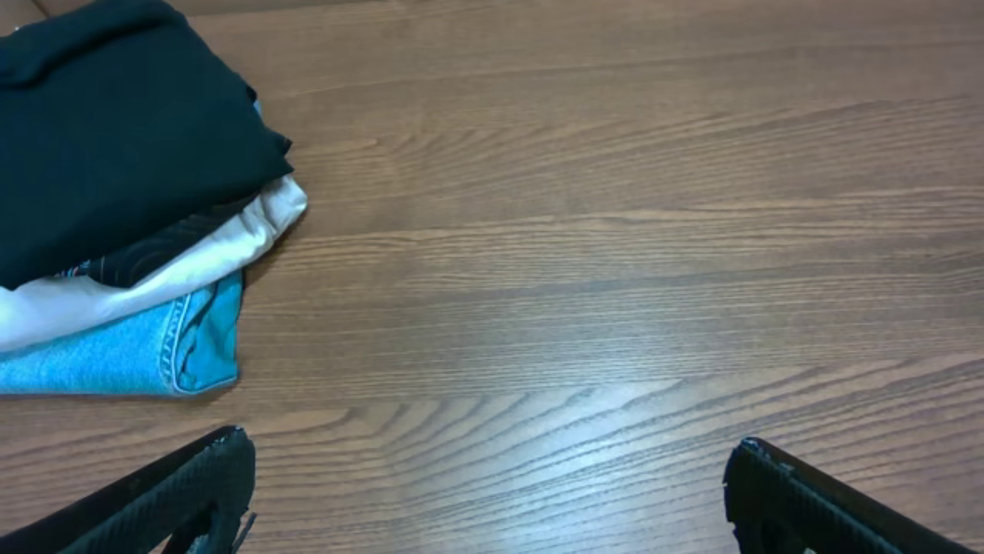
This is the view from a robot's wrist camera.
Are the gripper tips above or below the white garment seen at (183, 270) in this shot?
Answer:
In the shot, the gripper tips are below the white garment seen at (183, 270).
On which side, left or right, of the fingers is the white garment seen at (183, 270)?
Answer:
I'd say left.
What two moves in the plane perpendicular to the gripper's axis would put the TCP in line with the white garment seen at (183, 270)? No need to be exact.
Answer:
Go 9in left and 4in down.
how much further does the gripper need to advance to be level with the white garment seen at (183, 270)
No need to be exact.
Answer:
11in more.
